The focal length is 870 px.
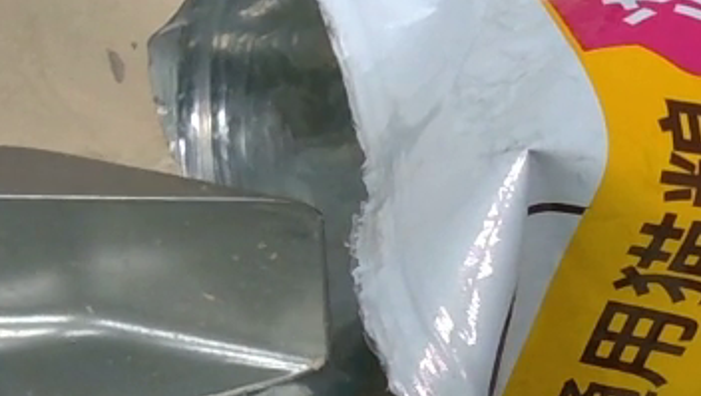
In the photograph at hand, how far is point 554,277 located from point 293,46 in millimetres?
88

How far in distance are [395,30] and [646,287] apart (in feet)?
0.217

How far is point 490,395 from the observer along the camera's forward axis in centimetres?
11.1

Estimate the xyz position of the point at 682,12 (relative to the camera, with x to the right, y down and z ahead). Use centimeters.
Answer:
(5.8, -3.2, 15.0)

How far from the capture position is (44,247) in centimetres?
19.5

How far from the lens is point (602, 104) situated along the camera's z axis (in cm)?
13.8

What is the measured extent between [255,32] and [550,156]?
9.1 centimetres

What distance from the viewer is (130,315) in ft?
0.648

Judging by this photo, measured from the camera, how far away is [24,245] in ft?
0.640

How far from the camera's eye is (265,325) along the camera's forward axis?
0.632 ft

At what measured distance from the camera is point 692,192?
13.7 centimetres

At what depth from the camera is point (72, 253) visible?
19.5 cm

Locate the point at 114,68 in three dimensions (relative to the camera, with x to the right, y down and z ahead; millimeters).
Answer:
(-101, -55, 410)

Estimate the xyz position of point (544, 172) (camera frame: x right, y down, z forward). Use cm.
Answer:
(3.0, -0.4, 13.1)

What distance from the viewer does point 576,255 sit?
0.451 feet

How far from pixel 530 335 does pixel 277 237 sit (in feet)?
0.215
